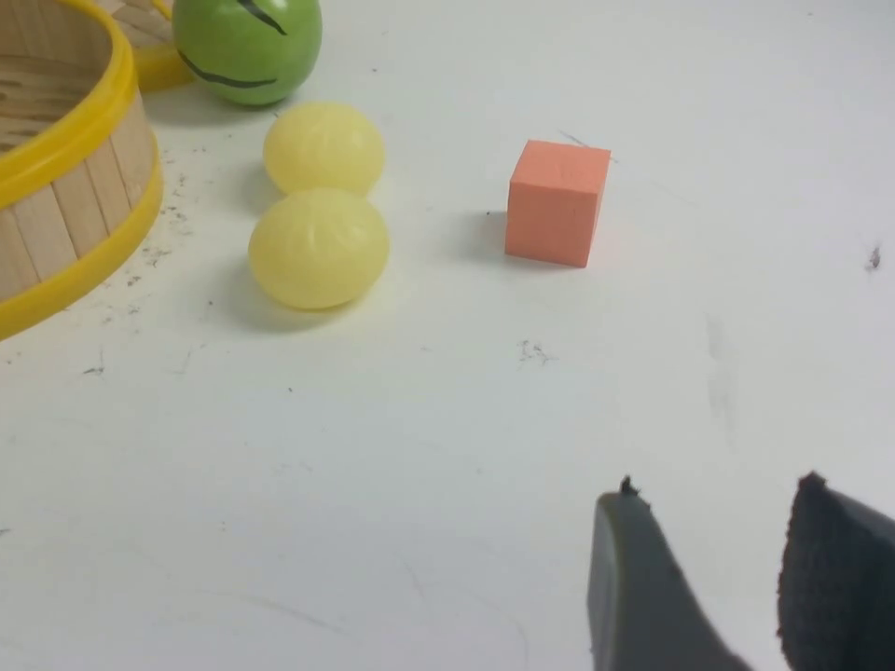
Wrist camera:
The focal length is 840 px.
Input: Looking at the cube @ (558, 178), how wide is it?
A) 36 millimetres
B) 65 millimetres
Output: A)
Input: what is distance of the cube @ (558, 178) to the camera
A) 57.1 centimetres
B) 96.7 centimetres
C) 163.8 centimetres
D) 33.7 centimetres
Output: D)
